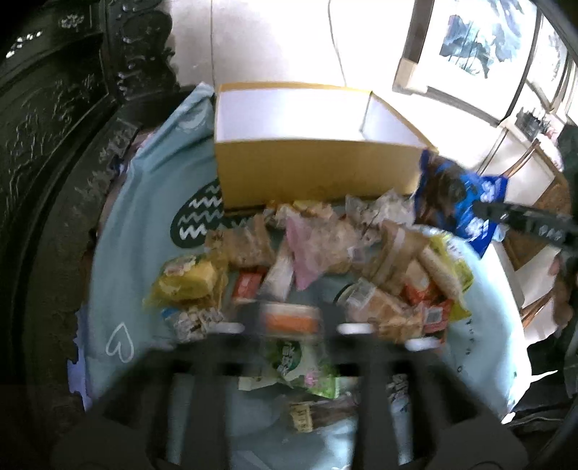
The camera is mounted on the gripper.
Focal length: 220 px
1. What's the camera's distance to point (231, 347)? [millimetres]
70mm.
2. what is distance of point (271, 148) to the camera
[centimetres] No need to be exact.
23cm.
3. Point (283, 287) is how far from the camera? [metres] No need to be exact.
0.23m.
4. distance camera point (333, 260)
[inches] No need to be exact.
10in.
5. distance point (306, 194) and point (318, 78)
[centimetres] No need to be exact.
36cm.
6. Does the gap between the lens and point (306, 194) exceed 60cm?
No.
